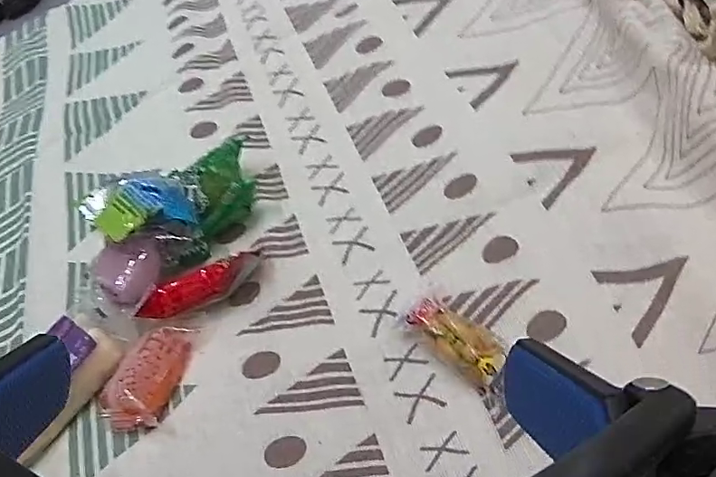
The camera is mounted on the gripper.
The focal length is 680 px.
Q: With the gripper opened to 2 in, will the orange snack at (150, 376) fit between the fingers? Yes or no?
A: Yes
Q: Quick check: how far is the orange snack at (150, 376) from the yellow candy at (453, 339)? (Unit: inches)
A: 5.5 in
